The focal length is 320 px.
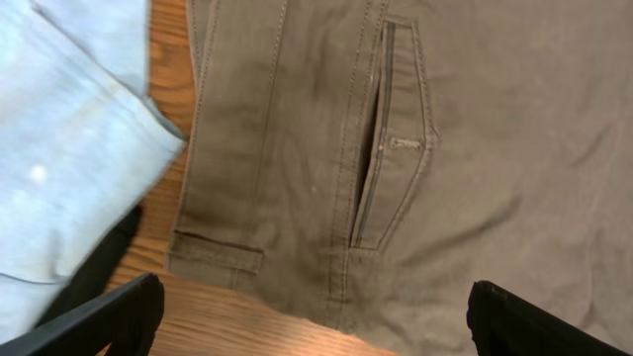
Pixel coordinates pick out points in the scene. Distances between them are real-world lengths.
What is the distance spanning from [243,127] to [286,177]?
0.138 ft

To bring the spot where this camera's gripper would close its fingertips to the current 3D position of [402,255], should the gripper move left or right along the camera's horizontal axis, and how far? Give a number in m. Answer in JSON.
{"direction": "right", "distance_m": 0.058}

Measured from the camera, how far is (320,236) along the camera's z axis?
212mm

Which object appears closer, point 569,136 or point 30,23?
point 30,23

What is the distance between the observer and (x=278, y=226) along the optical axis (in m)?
0.211

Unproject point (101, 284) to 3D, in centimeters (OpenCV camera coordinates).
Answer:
(-14.1, 6.9, 20.7)

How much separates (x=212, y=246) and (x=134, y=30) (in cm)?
14.3

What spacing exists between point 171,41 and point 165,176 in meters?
0.085

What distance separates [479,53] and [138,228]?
0.824ft

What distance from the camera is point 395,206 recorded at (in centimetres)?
21.2

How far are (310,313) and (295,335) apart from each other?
1.9 cm

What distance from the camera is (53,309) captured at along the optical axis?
20.0cm

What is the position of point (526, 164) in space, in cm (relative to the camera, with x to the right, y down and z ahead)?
(14.1, -1.0, 21.6)

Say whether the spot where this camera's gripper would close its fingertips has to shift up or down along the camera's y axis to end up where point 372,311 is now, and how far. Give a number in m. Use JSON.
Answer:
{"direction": "down", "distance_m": 0.056}

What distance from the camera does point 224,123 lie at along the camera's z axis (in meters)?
0.204

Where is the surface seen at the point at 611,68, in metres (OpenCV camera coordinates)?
(0.196, -0.073, 0.212)

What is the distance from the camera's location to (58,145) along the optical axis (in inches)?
7.38

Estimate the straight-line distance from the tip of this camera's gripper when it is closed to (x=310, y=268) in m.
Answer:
0.122

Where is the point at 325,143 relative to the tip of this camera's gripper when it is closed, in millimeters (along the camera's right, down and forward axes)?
(6, -56, 112)

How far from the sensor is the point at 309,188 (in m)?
0.209

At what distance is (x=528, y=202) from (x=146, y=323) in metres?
0.232

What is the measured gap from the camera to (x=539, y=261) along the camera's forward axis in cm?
21.9

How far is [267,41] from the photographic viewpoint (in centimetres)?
20.0
